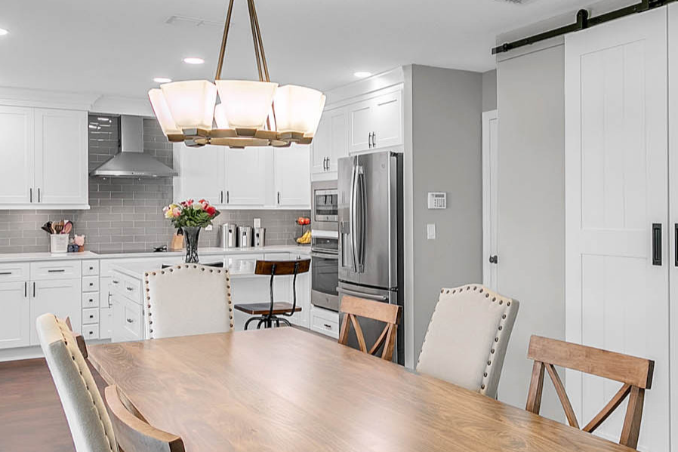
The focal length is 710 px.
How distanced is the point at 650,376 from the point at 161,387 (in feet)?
4.92

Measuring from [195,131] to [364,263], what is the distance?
3065 millimetres

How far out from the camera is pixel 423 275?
5286mm

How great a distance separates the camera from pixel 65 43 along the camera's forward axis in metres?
4.75

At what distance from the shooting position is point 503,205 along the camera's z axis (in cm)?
438

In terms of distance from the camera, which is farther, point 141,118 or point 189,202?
point 141,118

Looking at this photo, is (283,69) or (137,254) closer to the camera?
(283,69)

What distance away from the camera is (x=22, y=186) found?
664cm

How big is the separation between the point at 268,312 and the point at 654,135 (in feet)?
8.93

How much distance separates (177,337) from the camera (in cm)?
330

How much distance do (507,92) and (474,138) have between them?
3.56 ft

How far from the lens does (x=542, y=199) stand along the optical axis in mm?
4098

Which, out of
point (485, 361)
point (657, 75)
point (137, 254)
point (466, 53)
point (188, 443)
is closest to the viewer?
point (188, 443)

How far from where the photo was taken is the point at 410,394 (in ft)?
7.29

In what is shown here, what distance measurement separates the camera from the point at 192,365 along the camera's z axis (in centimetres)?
268

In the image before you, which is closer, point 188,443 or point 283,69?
point 188,443

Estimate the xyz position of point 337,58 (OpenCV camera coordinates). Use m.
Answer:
(0.01, -1.20, 5.07)

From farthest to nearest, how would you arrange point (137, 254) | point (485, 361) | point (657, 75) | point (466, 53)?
point (137, 254) > point (466, 53) > point (657, 75) > point (485, 361)

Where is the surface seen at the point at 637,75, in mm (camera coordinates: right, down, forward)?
(1476, -743, 3348)

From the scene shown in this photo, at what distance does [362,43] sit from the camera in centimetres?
460

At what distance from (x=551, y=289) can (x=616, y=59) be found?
1355 mm

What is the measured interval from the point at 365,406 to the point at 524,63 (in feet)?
9.27

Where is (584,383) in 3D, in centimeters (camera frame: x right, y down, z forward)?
(136, 87, 380)
